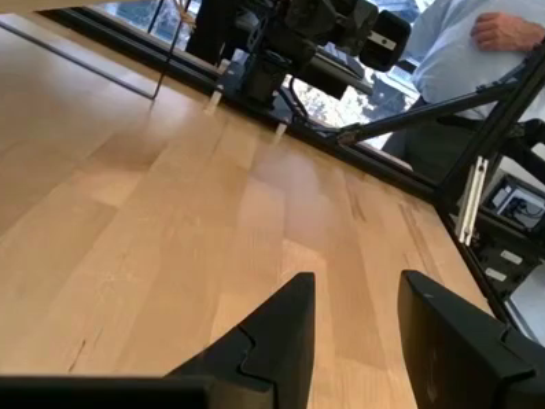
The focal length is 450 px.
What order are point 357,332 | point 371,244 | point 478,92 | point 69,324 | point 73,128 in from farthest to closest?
point 478,92, point 371,244, point 73,128, point 357,332, point 69,324

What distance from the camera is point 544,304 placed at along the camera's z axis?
9.748ft

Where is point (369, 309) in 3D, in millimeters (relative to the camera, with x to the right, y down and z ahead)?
(89, 95, 393)

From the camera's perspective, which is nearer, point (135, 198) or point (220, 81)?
point (135, 198)

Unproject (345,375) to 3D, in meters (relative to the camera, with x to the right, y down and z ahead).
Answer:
(0.052, 0.122, 0.309)

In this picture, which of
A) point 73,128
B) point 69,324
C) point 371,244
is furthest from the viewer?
point 371,244

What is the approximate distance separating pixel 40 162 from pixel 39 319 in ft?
0.528

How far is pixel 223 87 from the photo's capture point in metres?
0.683

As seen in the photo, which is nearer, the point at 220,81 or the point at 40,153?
the point at 40,153

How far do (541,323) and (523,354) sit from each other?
3.219 meters

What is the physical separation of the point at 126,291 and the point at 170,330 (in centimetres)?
3.8

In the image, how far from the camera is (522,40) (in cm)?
93.0

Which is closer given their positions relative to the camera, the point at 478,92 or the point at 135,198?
the point at 135,198

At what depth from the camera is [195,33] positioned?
1036 mm

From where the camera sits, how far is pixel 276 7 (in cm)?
56.3

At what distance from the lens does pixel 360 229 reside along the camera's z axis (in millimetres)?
528

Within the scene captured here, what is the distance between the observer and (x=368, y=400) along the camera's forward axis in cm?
29.8

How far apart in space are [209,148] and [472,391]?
48.1cm

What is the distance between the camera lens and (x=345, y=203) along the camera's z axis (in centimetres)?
57.5

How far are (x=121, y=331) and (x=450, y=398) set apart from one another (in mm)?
225

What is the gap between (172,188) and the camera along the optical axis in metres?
0.419

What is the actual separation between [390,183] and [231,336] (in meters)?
0.696

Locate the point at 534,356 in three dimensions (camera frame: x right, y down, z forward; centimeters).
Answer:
(3.8, 2.2, 6.0)
